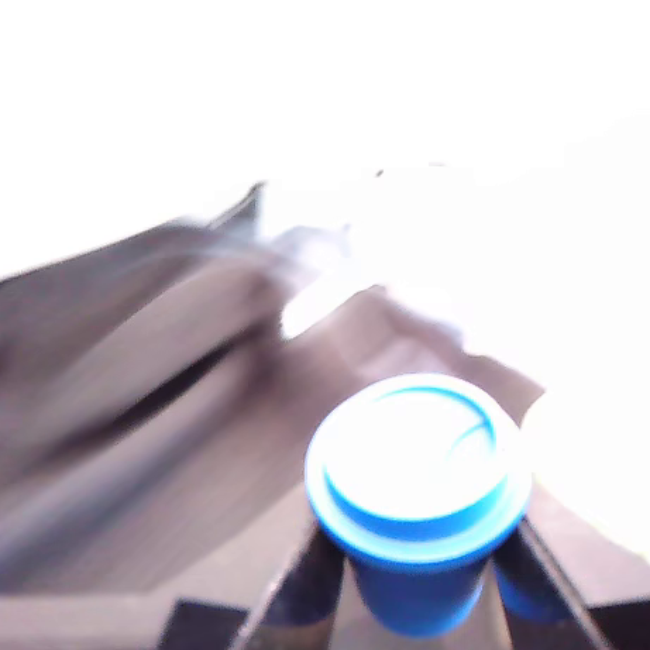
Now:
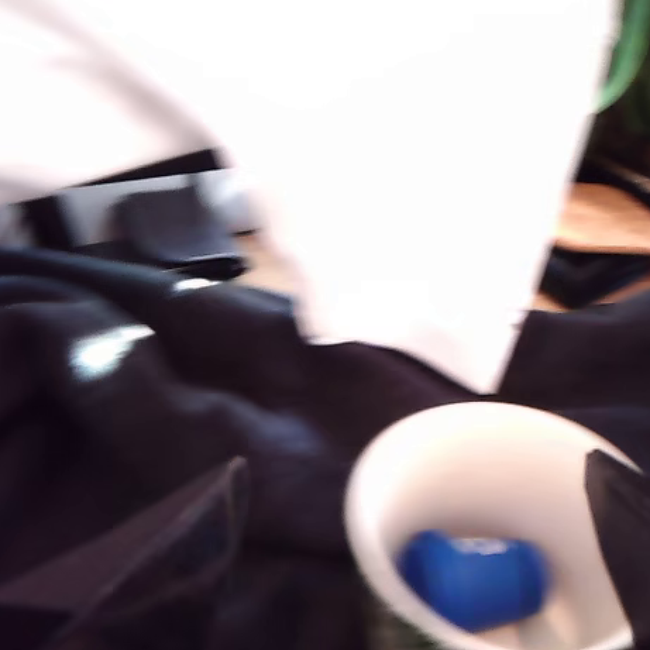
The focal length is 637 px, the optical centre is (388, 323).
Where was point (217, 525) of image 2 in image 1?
on the gripper
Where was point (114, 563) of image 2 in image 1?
on the gripper
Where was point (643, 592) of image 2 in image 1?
on the gripper
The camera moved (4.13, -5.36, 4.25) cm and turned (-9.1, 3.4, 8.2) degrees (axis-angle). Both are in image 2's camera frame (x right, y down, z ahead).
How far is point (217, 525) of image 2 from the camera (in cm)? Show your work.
In image 1: it moves with the camera, so can't triangulate
Depth by eye ≈ 11.5 cm
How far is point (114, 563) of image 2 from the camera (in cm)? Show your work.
In image 1: it moves with the camera, so can't triangulate
Depth by eye ≈ 8.9 cm
